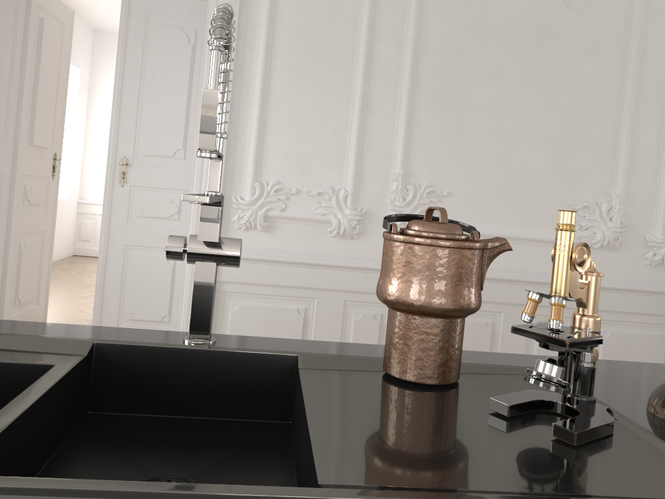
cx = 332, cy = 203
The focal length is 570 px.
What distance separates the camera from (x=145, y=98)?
3857 mm

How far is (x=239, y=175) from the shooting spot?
3372 millimetres

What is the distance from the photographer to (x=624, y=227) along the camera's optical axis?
12.0 feet

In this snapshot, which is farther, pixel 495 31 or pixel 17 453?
pixel 495 31

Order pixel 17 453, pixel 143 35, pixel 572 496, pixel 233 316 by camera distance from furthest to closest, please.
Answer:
pixel 143 35, pixel 233 316, pixel 17 453, pixel 572 496

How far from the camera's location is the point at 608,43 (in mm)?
3612

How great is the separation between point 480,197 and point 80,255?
661cm

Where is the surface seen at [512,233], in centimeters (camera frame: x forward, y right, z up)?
(354, 111, -18)

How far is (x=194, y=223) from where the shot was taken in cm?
334

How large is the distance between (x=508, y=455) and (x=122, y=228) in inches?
140

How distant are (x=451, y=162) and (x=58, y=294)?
407cm

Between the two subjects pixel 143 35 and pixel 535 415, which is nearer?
pixel 535 415

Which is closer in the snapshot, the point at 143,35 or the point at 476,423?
the point at 476,423

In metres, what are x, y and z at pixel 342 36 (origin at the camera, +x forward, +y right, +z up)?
(3.42, 0.06, 1.00)

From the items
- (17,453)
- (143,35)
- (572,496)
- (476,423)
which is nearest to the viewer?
(572,496)

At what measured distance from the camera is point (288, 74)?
3.39 meters

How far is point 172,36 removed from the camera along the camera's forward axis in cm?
385

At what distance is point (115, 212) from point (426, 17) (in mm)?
2374

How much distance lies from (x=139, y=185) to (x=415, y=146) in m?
1.85

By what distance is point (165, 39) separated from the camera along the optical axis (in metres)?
3.85

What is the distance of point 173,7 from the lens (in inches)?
152

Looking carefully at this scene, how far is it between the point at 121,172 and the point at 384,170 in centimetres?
176

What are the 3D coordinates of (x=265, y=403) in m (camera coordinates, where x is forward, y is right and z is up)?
(0.99, -0.11, -0.34)
